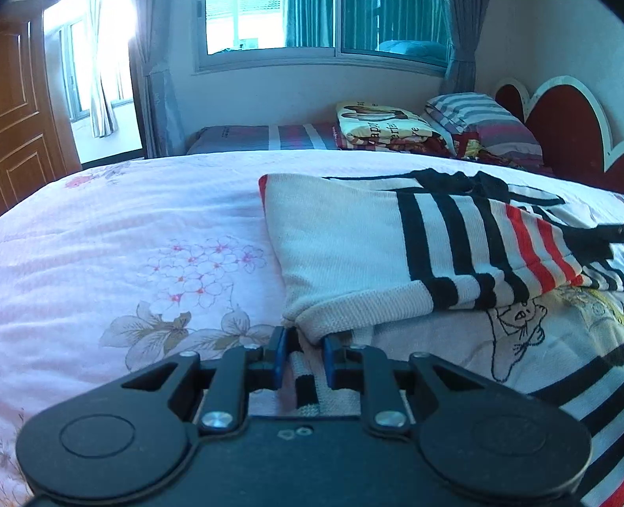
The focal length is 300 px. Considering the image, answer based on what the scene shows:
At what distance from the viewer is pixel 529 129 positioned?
4.294ft

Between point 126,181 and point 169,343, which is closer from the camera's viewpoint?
point 169,343

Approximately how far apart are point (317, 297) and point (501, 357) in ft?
0.379

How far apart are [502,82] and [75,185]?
89.53 inches

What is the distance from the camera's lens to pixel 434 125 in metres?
1.436

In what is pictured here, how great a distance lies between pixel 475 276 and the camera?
0.578 ft

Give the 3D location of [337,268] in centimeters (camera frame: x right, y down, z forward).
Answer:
(1.5, 0.9, 17.8)

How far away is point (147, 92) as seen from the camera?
128.7cm

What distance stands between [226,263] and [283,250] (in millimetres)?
40

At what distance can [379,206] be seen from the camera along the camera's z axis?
239mm

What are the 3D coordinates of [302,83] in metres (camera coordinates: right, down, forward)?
(-0.051, -1.004, 1.523)

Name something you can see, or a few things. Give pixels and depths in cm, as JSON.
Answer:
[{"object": "pink floral bedspread", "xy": [115, 242], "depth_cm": 20.7}, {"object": "cartoon-print cloth", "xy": [510, 333], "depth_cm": 15.1}, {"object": "striped sweater", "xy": [352, 242], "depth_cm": 20.2}]

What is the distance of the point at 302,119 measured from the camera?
5.401 feet

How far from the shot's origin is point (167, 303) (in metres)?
0.161

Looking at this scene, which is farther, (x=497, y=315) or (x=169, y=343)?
(x=497, y=315)

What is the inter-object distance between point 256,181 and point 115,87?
350.7cm

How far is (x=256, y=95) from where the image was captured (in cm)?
153.5

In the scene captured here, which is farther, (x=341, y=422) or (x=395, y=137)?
(x=395, y=137)
